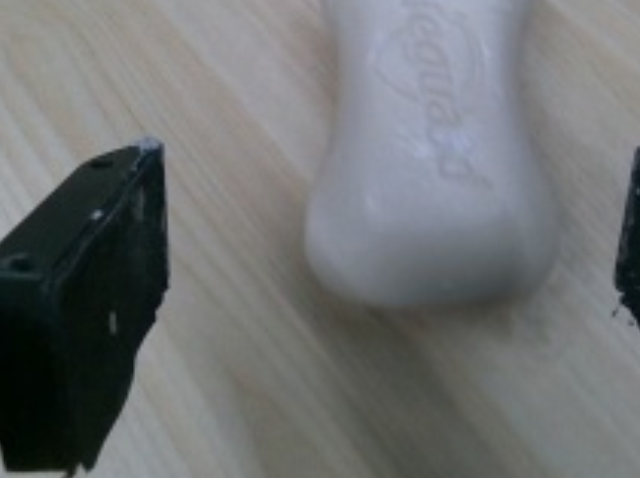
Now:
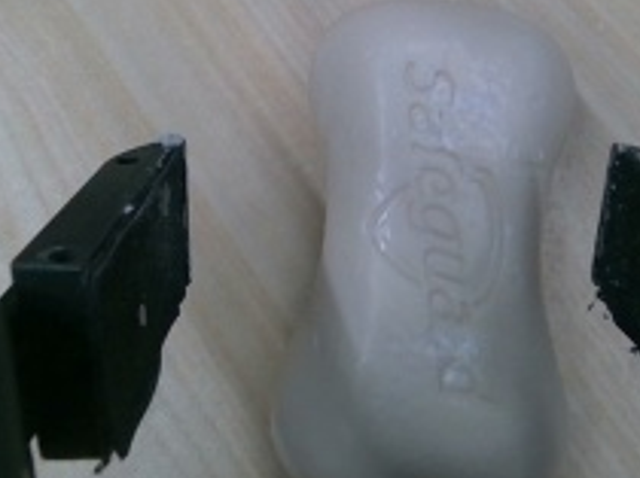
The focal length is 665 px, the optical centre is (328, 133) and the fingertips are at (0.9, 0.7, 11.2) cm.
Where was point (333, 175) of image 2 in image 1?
[341, 37]
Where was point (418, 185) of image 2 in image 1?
[409, 29]
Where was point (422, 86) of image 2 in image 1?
out of view
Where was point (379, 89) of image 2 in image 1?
out of view
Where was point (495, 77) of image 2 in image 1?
out of view
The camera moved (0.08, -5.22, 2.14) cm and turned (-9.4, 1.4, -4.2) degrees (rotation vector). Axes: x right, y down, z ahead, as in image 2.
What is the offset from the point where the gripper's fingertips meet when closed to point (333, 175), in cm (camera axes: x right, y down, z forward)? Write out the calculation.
Match in image 1: (341, 37)
Lens distortion: small
Without the rotation = (341, 37) rotated by (9.4, -1.4, 4.2) degrees = (336, -77)
Disparity in y = -77 - 175 = -252 px
Pixels from centre = -77 - 133 = -210 px
Depth = (focal length * move down - pixels from centre * move ahead) / disparity = (665 * (-5.22) - (-210) * 2.14) / (-252) = (-3471.3 - (-449.4)) / (-252) = -3021.9 / (-252) = 12.0 cm
Right of the camera = (x - centre x) * depth / focal length = (333 - 328) * 12.0 / 665 = 0.1 cm
Down from the camera = (y - centre y) * depth / focal length = (175 - 133) * 12.0 / 665 = 0.8 cm
From the fingertips = (right, down, depth) - fingertips = (0.1, 0.8, 12.0) - (0.9, 0.7, 11.2) = (-0.8, 0.1, 0.8) cm
If I closed now, would that point be between the fingertips? maybe
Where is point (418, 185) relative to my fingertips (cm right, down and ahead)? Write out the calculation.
Match in image 1: (409, 29)
Lens distortion: small
Without the rotation = (409, 29) rotated by (9.4, -1.4, 4.2) degrees = (407, -80)
Disparity in y = -80 - 185 = -265 px
Pixels from centre = -80 - 133 = -213 px
Depth = (focal length * move down - pixels from centre * move ahead) / disparity = (665 * (-5.22) - (-213) * 2.14) / (-265) = (-3471.3 - (-455.82)) / (-265) = -3015.48 / (-265) = 11.4 cm
Right of the camera = (x - centre x) * depth / focal length = (418 - 328) * 11.4 / 665 = 1.5 cm
Down from the camera = (y - centre y) * depth / focal length = (185 - 133) * 11.4 / 665 = 0.9 cm
From the fingertips = (right, down, depth) - fingertips = (1.5, 0.9, 11.4) - (0.9, 0.7, 11.2) = (0.6, 0.2, 0.2) cm
If I closed now, would that point be between the fingertips? yes
